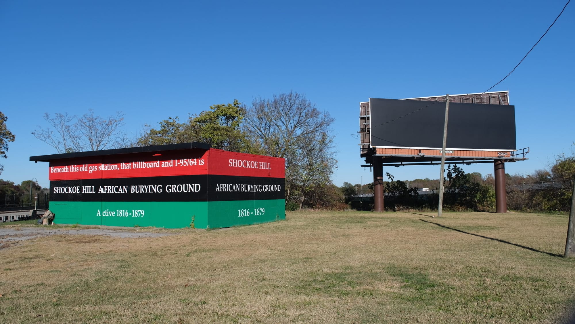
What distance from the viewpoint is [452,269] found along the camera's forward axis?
28.4 ft

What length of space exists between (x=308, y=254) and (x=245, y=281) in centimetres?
356

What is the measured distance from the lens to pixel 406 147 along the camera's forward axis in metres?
30.6

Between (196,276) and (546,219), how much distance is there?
72.6 feet

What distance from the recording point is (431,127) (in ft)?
101

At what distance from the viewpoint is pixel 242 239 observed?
1491cm

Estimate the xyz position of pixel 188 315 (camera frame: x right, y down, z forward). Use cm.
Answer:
(-139, 215, 579)

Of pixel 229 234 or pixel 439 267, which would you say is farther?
pixel 229 234

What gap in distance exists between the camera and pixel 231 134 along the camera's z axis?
37.3 m

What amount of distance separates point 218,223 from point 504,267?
1326 centimetres

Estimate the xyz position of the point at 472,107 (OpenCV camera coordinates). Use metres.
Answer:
(14.05, -4.13, 31.27)

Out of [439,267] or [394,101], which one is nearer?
[439,267]

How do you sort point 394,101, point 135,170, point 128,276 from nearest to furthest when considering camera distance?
point 128,276, point 135,170, point 394,101

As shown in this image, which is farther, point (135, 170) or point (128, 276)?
point (135, 170)

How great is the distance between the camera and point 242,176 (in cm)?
2130

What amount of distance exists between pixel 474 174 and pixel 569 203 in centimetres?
2929

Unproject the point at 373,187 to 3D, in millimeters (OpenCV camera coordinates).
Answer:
(7081, 2057, 33812)

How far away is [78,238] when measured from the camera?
50.9 ft

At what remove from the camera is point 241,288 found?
7.36 metres

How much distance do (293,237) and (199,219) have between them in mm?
5505

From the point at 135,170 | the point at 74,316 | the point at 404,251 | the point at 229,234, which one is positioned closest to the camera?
the point at 74,316

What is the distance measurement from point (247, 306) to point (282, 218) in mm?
18893

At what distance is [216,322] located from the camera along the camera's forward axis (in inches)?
215
